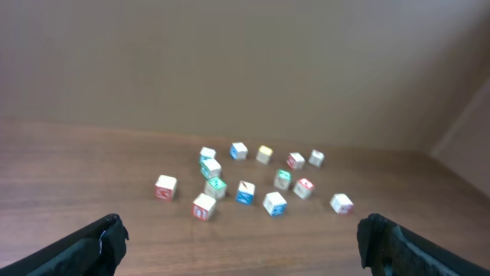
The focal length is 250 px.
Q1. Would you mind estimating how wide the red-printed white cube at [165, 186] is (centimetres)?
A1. around 3.5 cm

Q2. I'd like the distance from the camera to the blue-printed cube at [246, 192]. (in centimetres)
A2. around 48.6 cm

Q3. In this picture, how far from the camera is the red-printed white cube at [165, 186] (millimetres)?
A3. around 445 mm

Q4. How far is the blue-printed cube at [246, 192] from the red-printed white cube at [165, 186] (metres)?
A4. around 0.151 m

